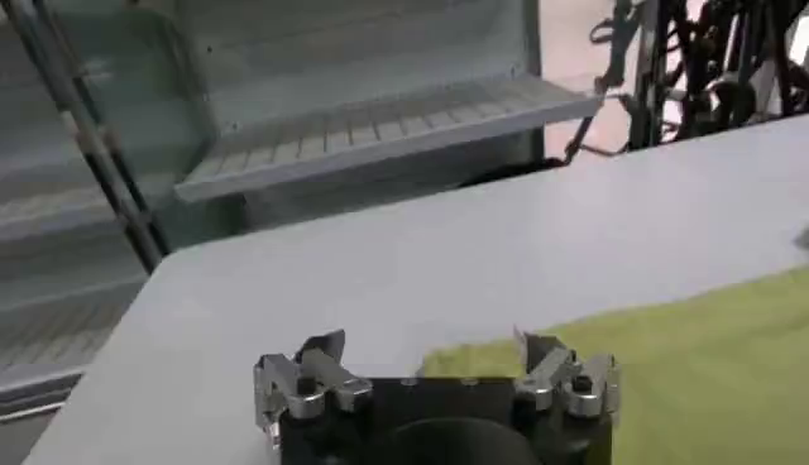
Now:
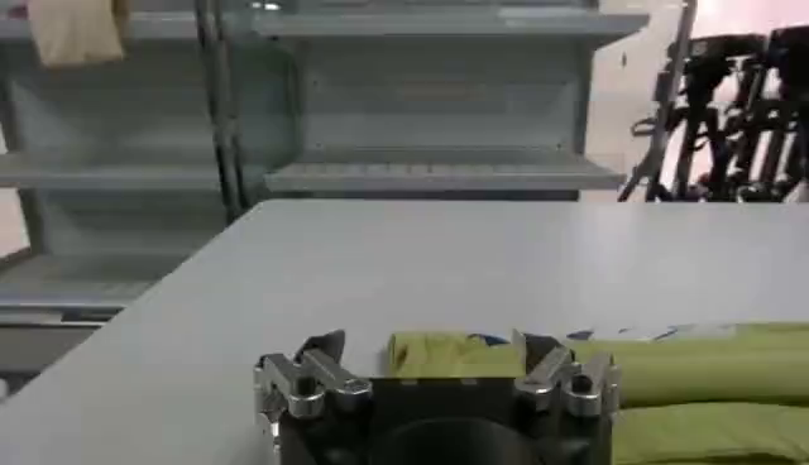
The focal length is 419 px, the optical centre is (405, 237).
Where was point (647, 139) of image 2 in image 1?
[608, 46]
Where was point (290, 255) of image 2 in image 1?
[218, 381]
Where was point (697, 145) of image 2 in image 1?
[669, 46]
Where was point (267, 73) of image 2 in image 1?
[137, 50]
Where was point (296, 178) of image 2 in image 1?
[214, 180]
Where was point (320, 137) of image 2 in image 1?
[234, 116]
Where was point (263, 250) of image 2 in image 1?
[172, 378]
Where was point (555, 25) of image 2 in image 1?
out of view
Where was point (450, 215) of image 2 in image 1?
[439, 223]
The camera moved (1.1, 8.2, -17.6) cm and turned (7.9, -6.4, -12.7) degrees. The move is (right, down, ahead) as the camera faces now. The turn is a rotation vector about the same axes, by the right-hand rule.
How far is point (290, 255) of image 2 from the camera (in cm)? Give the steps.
Same point in image 1: (218, 381)
Lens distortion: small
With the camera's turn undone = (218, 381) rotated by (-7.9, 6.4, 12.7) degrees = (231, 399)
Disparity in y = 399 - 255 = 144 px
Pixels from centre = 399 - 237 = 162 px
Depth = (focal length * move down - pixels from centre * move ahead) / disparity = (419 * 8.2 - 162 * (-17.6)) / 144 = (3435.8 - (-2851.2)) / 144 = 6287 / 144 = 43.7 cm
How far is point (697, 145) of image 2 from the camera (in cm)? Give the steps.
Same point in image 1: (669, 46)
Lens distortion: small
With the camera's turn undone = (669, 46) rotated by (-7.9, 6.4, 12.7) degrees = (757, 168)
Disparity in x = 757 - 697 = 60 px
Pixels from centre = 757 - 405 = 352 px
Depth = (focal length * move right - pixels from centre * move ahead) / disparity = (419 * 1.1 - 352 * (-17.6)) / 60 = (460.9 - (-6195.2)) / 60 = 6656.1 / 60 = 110.9 cm
